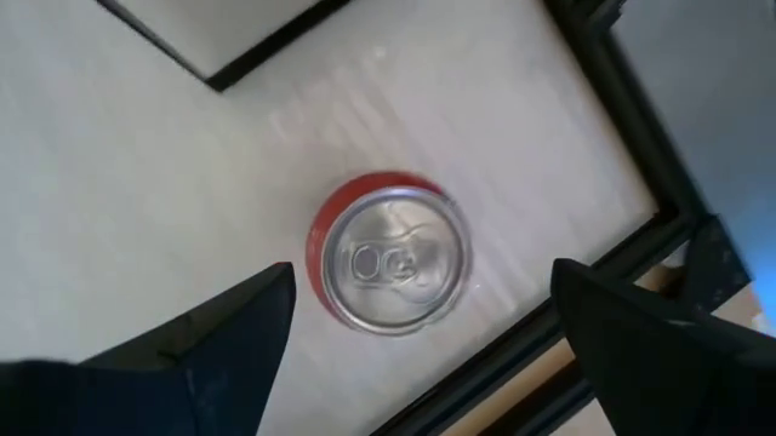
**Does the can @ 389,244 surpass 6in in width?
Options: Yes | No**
No

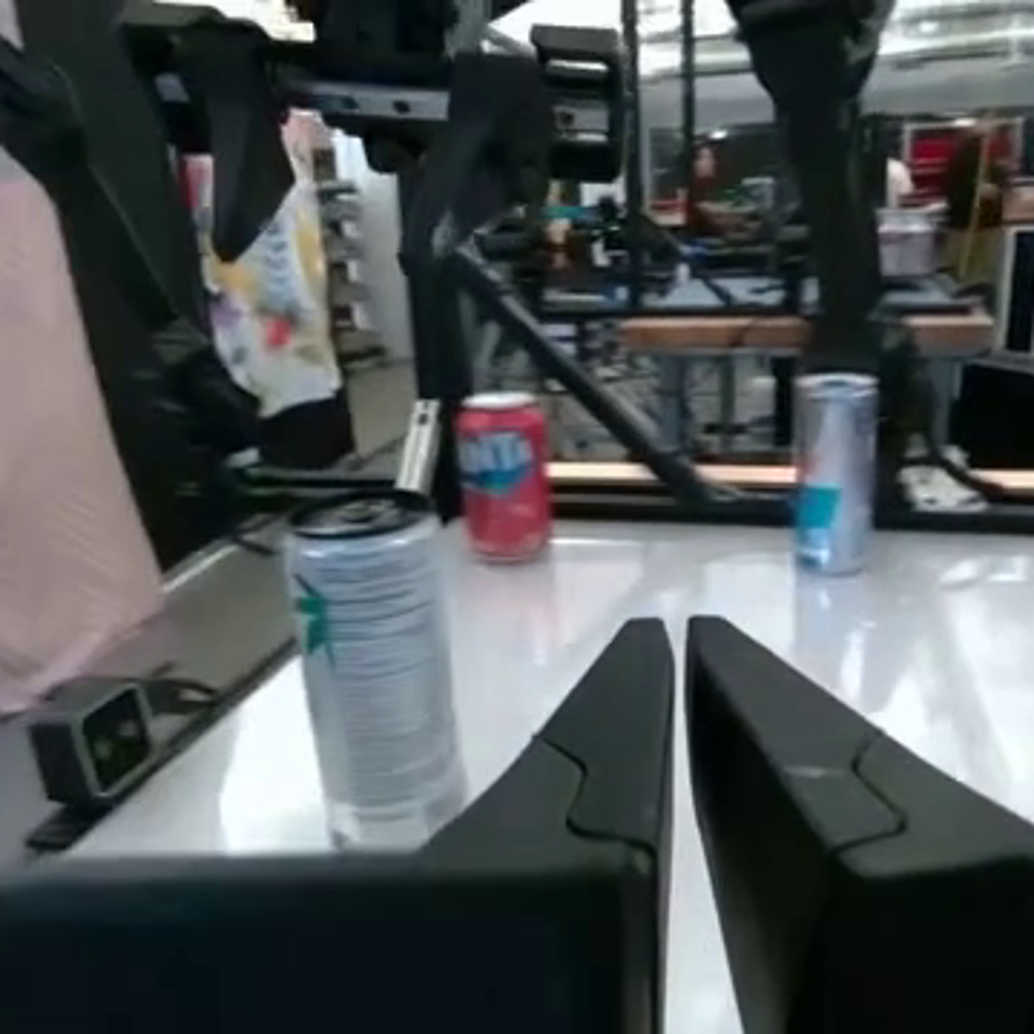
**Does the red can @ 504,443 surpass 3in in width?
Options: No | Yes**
No

